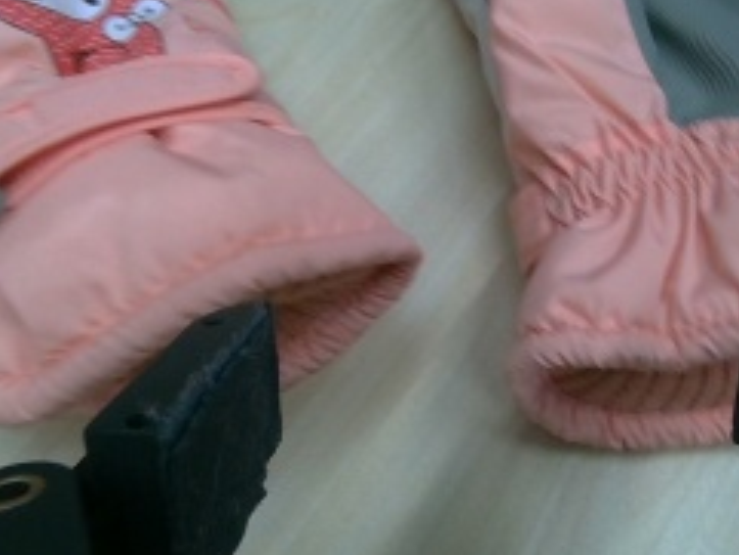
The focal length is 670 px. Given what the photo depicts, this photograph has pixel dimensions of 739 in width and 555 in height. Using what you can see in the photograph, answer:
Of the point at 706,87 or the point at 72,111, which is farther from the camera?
the point at 706,87

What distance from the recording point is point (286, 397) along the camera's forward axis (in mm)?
164

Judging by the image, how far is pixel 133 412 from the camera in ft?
0.23

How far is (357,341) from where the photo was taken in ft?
0.56

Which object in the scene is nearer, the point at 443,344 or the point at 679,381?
the point at 679,381

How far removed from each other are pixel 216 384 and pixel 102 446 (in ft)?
0.05

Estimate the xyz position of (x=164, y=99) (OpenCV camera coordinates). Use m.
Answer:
(-0.043, -0.037, 0.147)

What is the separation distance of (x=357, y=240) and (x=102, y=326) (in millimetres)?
50

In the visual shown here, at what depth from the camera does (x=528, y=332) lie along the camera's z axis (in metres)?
0.14

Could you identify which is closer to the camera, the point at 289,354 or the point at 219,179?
the point at 219,179

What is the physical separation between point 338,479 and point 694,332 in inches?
3.35

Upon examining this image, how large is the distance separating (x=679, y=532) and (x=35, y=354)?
142mm

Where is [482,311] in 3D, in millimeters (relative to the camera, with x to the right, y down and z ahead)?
(31, 9, 175)

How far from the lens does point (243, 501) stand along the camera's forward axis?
8.5cm

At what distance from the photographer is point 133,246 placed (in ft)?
0.42

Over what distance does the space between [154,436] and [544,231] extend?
110 millimetres

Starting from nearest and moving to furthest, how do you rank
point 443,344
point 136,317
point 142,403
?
point 142,403 → point 136,317 → point 443,344

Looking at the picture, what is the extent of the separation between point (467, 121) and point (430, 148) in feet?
0.06

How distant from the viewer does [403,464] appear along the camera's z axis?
0.509 ft

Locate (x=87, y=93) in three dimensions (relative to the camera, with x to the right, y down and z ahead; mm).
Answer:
(-57, -38, 145)

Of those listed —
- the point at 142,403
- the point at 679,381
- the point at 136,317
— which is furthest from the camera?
the point at 679,381

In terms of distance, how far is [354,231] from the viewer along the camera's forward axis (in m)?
0.14

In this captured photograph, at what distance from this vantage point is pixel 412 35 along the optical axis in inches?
8.91
